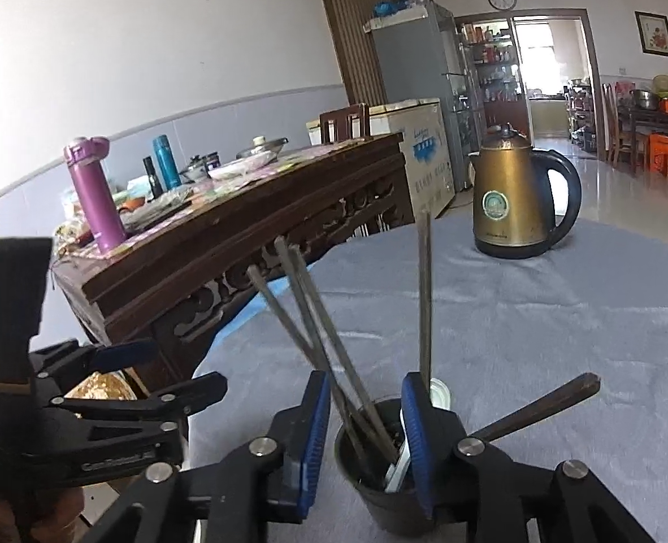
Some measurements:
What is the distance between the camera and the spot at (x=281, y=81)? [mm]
1974 millimeters, roughly.
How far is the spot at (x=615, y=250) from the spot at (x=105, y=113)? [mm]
1787 millimeters
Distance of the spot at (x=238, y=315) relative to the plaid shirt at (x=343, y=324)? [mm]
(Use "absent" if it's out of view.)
absent
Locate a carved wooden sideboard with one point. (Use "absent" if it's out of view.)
(x=242, y=208)
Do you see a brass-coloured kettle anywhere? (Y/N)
Y.
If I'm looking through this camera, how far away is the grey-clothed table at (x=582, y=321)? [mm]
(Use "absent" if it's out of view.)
About 374 millimeters from the camera.
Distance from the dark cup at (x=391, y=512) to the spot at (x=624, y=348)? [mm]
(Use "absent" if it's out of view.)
Best guess: 343 millimeters.
